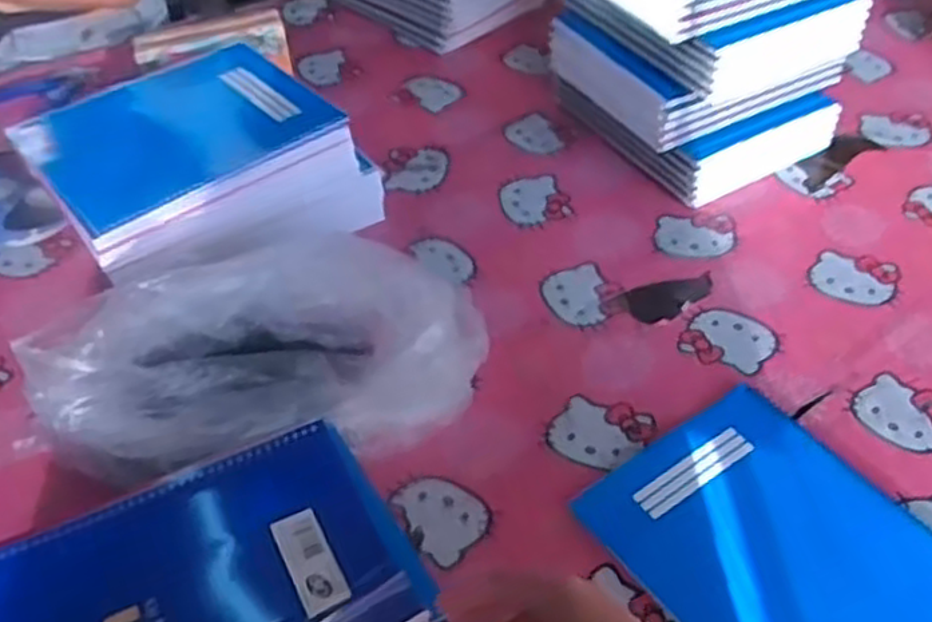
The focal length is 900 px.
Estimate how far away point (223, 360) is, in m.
0.676
